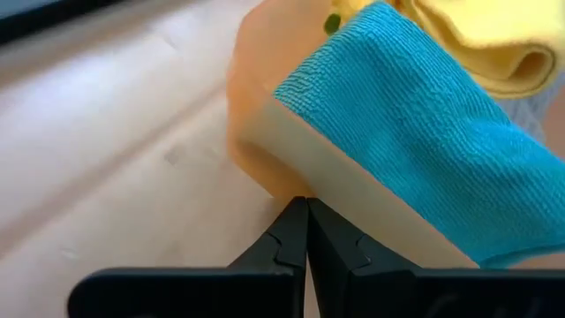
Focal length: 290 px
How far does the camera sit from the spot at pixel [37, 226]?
12.1 centimetres
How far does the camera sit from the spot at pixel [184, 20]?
20.6 centimetres
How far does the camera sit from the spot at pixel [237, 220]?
14.8 centimetres
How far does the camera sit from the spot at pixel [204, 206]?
14.6 centimetres
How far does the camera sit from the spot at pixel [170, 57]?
18.6 centimetres
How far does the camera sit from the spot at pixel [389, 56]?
11.3 centimetres
